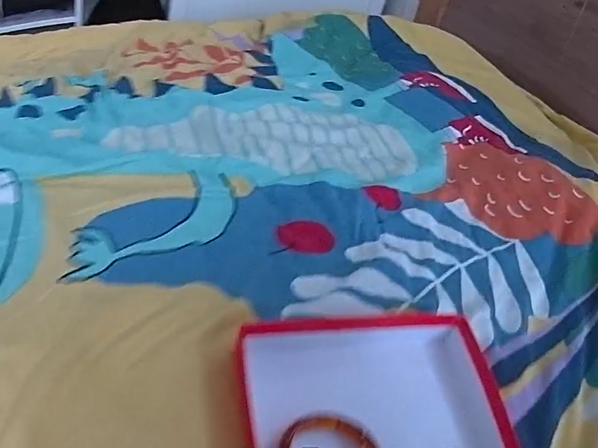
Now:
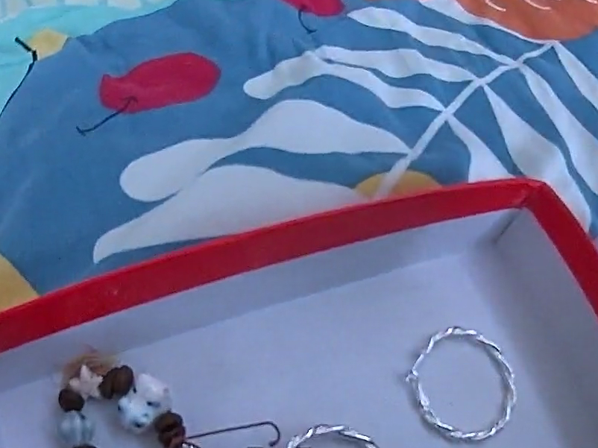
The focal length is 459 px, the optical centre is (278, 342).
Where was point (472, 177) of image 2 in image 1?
[438, 312]
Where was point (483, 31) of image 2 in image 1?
[475, 230]
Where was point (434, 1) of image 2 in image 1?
[453, 204]
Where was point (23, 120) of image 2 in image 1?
[239, 236]
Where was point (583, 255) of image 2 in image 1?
[477, 355]
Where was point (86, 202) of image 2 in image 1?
[278, 289]
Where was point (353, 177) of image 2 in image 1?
[386, 306]
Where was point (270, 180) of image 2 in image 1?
[354, 303]
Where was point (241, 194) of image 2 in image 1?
[345, 305]
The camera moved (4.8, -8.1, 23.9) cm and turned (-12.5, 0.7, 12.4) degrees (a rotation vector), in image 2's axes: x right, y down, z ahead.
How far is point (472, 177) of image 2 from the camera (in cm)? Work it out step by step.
Same point in image 1: (438, 312)
Lens distortion: too large to triangulate
Depth by eye ~ 17.8 cm
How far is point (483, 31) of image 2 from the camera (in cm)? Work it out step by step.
Same point in image 1: (475, 230)
Lens distortion: too large to triangulate
Depth by eye ~ 24.7 cm
